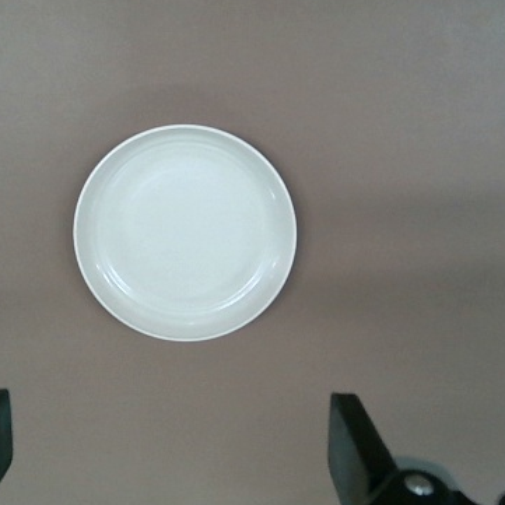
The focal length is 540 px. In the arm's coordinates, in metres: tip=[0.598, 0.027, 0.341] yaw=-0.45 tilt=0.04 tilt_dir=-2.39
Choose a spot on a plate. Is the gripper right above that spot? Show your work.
Plate: at (186, 225)
Spot straight below the gripper: (200, 216)
Offset right in the picture ~ -0.014 m
Offset up in the picture ~ -0.009 m
Picture right, in the arm's axes = (cos(yaw), sin(yaw)) = (cos(-0.45), sin(-0.45)) = (0.900, -0.435)
Picture up, in the arm's axes = (-sin(yaw), cos(yaw)) = (0.435, 0.900)
Move = offset right * picture right + offset up * picture up = -0.014 * (0.900, -0.435) + (-0.009) * (0.435, 0.900) = (-0.017, -0.002) m
New position = tip + move = (0.598, 0.027) + (-0.017, -0.002) = (0.581, 0.025) m
Distance to move = sqrt((-0.017)**2 + (-0.002)**2) = 0.017 m
Lined up (within 0.02 m)? 0.017 < 0.02, so yes
